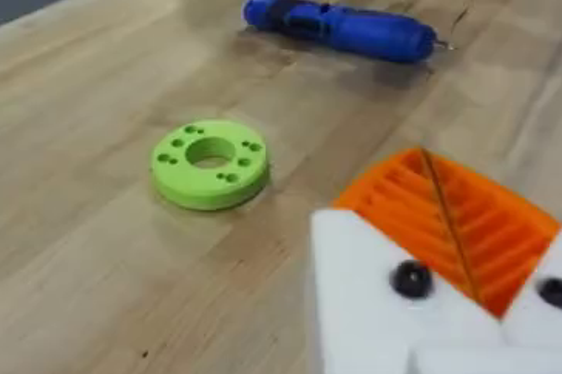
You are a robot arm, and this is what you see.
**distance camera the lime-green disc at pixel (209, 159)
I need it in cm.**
44.8 cm or so.

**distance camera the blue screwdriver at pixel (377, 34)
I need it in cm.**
55.4 cm or so.

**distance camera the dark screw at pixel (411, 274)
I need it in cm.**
13.5 cm or so.

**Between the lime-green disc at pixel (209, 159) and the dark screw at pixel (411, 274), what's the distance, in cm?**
~32.7 cm

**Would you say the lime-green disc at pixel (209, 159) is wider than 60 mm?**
Yes

